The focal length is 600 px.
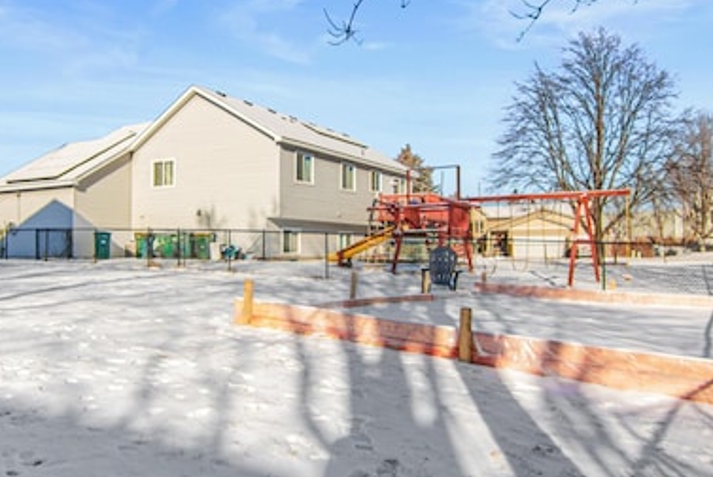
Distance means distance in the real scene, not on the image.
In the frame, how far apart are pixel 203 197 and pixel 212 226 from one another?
50.9 inches

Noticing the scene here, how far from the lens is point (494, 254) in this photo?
3468 cm

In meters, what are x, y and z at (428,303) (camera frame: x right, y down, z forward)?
(1.23, 1.15, 11.09)

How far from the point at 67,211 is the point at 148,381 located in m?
20.9

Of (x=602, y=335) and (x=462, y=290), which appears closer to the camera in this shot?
(x=602, y=335)

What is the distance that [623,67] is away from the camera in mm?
29249

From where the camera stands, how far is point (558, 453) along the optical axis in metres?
4.08

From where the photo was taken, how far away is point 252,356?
221 inches

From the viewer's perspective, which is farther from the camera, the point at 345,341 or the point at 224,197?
the point at 224,197

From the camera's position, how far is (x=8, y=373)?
4.35 m

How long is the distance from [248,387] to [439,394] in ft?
5.08

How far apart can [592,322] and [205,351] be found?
6.23 meters

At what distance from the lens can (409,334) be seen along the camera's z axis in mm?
6625

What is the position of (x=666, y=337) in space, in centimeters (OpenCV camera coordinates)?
(387, 124, 834)

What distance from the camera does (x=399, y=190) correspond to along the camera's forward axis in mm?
35649

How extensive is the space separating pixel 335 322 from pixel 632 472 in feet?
11.8

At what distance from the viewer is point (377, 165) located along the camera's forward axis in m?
29.3

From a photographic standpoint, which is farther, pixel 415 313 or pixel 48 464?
pixel 415 313

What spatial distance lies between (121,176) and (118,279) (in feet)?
48.3

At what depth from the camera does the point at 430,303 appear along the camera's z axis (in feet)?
36.5

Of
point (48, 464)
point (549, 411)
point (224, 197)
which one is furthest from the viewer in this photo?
point (224, 197)

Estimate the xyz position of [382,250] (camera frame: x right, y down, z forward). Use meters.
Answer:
(1.02, 0.50, 26.10)

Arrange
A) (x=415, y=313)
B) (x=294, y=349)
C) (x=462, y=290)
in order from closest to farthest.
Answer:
(x=294, y=349)
(x=415, y=313)
(x=462, y=290)
